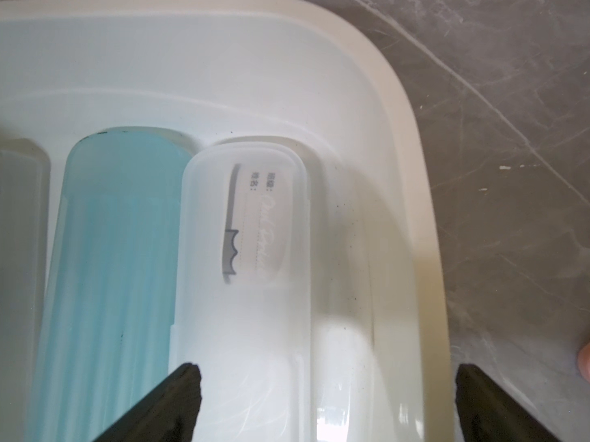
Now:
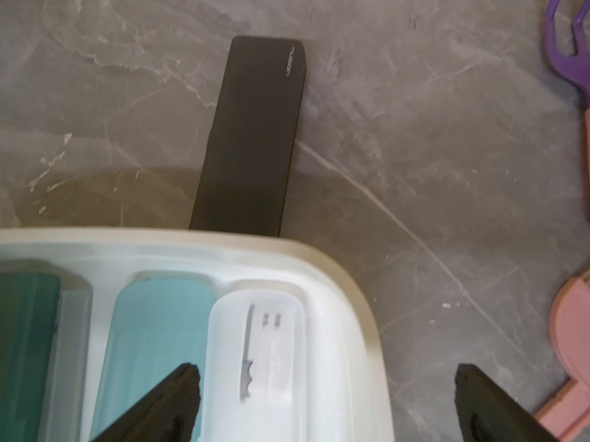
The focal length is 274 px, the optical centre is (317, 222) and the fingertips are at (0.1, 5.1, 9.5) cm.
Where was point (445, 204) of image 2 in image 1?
[506, 33]
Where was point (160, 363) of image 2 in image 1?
[123, 238]
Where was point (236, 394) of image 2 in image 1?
[218, 272]
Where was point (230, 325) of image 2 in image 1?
[209, 186]
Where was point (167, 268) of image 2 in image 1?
[132, 124]
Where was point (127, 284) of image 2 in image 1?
[81, 139]
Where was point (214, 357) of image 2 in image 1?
[189, 224]
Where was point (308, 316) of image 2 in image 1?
[312, 176]
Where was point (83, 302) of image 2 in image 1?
[36, 172]
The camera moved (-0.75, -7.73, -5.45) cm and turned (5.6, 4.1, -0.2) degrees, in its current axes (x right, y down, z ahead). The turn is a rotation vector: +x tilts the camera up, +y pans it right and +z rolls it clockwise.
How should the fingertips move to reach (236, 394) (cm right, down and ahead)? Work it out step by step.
In image 1: (218, 272)
Lens distortion: small, but non-square pixels can throw off triangulation
Estimated depth ≈ 20.1 cm
Right of the camera ≈ -6.0 cm
Down from the camera ≈ 11.8 cm
Offset = (right, down, depth) - fingertips = (-6.0, 11.8, 20.1) - (0.1, 5.1, 9.5) = (-6.1, 6.7, 10.6) cm
Would the fingertips close on that exact spot? no
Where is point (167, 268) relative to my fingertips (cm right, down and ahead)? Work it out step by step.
In image 1: (132, 124)
Lens distortion: small
Without the rotation = (132, 124) rotated by (-5.6, -4.1, 0.2) degrees = (109, 148)
Parallax in y = 148 - 268 = -120 px
Pixels from centre = 148 - 222 = -74 px
Depth = (focal length · move down - pixels from centre · move ahead) / parallax = (274 · (-7.73) - (-74) · (-5.45)) / (-120) = (-2118.02 - 403.3) / (-120) = -2521.32 / (-120) = 21.0 cm
Right of the camera ≈ -11.5 cm
Down from the camera ≈ 3.3 cm
Offset = (right, down, depth) - fingertips = (-11.5, 3.3, 21.0) - (0.1, 5.1, 9.5) = (-11.6, -1.8, 11.5) cm
Would the fingertips close on that exact spot? no
